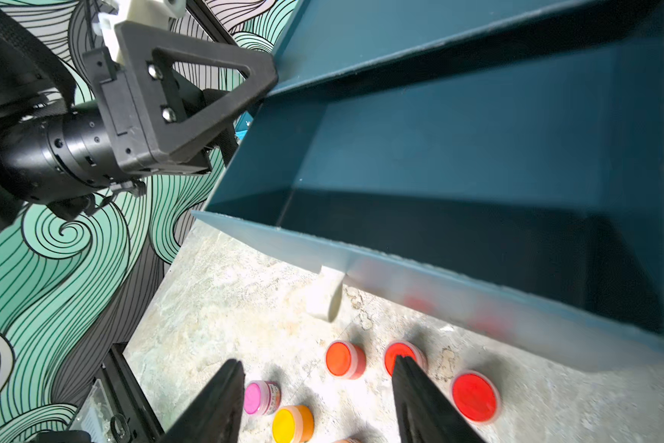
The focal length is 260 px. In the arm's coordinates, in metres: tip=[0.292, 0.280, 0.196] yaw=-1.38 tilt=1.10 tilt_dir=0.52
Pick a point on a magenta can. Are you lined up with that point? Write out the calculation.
Magenta can: pixel (262, 397)
Going straight down, the gripper lands at: (426, 383)
Offset right in the picture: about -0.173 m
Offset up in the picture: about -0.013 m
Picture right, in the arm's axes = (cos(yaw), sin(yaw)) = (cos(-1.38), sin(-1.38)) = (0.190, -0.982)
Picture up, in the arm's axes = (-sin(yaw), cos(yaw)) = (0.982, 0.190)
Move = offset right * picture right + offset up * picture up = -0.173 * (0.190, -0.982) + (-0.013) * (0.982, 0.190) = (-0.046, 0.167) m
New position = tip + move = (0.292, 0.280) + (-0.046, 0.167) = (0.246, 0.447) m
Length of the move = sqrt((-0.046)^2 + 0.167^2) = 0.173 m
Lined up (within 0.02 m)? 0.173 >= 0.02, so no
